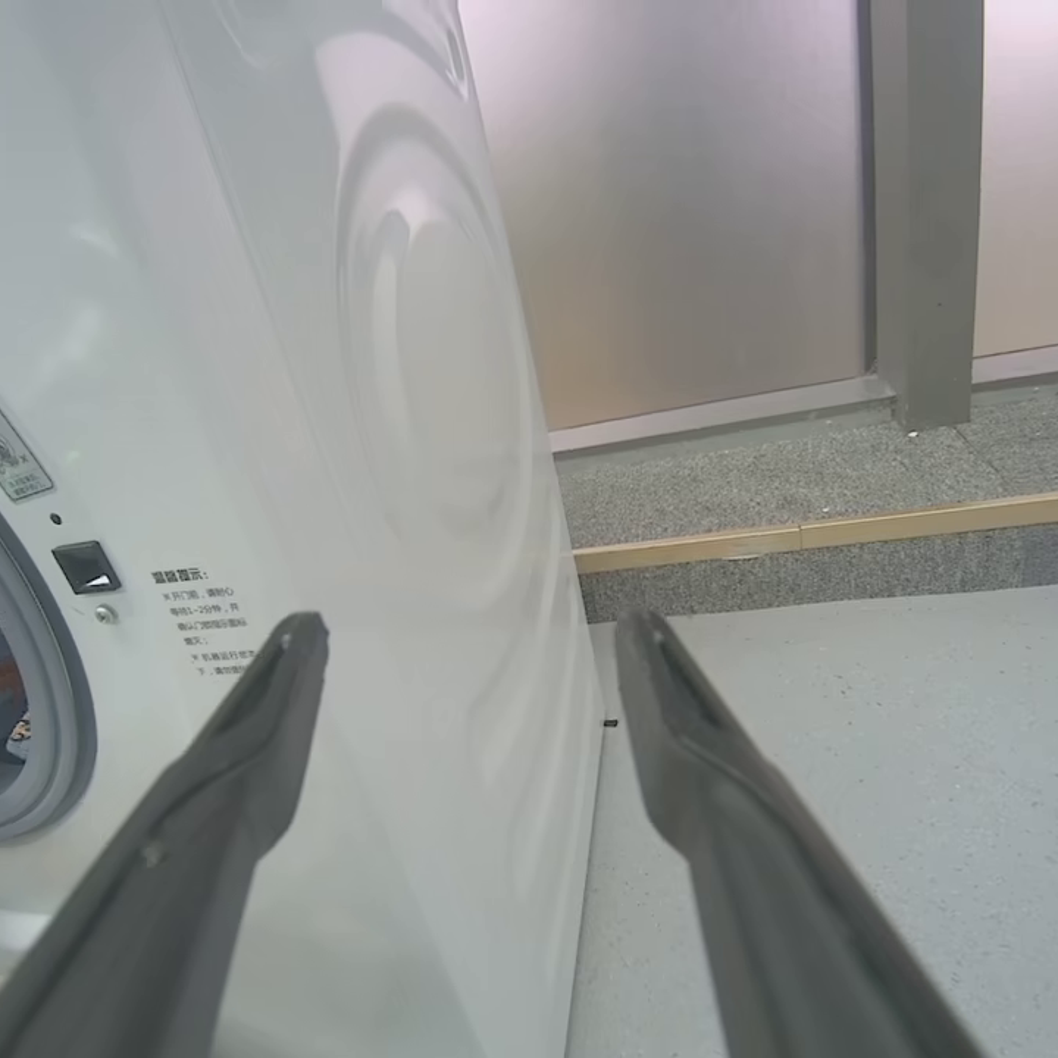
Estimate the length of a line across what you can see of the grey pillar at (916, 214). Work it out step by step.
Physical size ≈ 13.1 cm
Opposite edges: (869, 214), (977, 214)
Size in the image = 977 − 869 = 108 px
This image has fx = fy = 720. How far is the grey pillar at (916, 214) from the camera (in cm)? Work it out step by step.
Distance from the camera = focal length × physical size ÷ size in the image = 720 × 13.1 ÷ 108 = 87.3 cm
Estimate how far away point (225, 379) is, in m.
0.232
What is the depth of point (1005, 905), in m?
0.535
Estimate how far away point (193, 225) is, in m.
0.223
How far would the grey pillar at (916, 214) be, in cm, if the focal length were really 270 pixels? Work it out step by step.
Distance from the camera = focal length × physical size ÷ size in the image = 270 × 13.1 ÷ 108 = 32.8 cm
